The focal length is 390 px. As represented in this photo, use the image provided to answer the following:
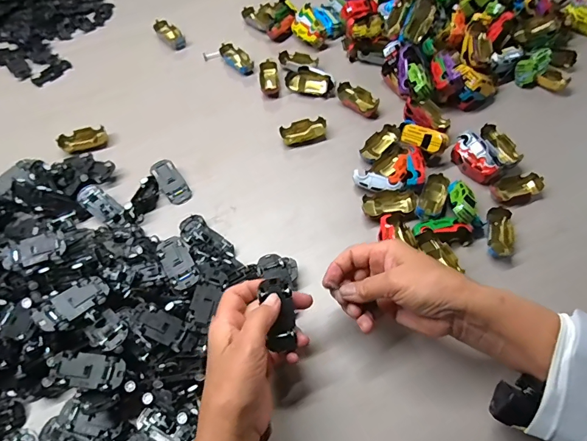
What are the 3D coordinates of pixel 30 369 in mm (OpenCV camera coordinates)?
(-250, 144, 381)

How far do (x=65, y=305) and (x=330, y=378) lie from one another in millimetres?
264

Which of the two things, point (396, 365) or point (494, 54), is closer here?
point (396, 365)

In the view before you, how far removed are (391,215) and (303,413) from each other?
23.8 cm

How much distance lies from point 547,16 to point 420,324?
0.539 meters

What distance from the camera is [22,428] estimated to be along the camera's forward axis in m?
0.382

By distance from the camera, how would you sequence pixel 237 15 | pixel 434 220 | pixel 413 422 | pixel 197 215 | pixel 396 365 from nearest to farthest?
pixel 413 422 → pixel 396 365 → pixel 434 220 → pixel 197 215 → pixel 237 15

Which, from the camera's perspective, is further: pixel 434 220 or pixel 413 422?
pixel 434 220

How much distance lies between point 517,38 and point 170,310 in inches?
24.58

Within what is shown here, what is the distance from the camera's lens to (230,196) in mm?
521

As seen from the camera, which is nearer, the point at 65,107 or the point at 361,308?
the point at 361,308

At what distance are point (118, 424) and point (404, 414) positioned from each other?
0.271 m

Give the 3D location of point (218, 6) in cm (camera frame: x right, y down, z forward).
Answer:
(-13.0, -37.4, 74.6)

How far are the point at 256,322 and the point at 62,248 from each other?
0.251 meters

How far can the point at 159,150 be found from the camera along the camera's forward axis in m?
0.571

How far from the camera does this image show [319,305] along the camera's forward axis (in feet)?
1.374

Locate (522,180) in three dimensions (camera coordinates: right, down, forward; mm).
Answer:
(293, -49, 487)

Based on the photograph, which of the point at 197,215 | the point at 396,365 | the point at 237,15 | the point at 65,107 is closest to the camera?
the point at 396,365

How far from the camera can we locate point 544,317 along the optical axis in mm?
313

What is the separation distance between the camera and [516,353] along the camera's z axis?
1.015 feet

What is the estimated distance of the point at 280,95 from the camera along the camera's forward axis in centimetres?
62.0

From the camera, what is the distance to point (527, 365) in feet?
1.010

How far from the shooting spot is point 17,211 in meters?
0.530
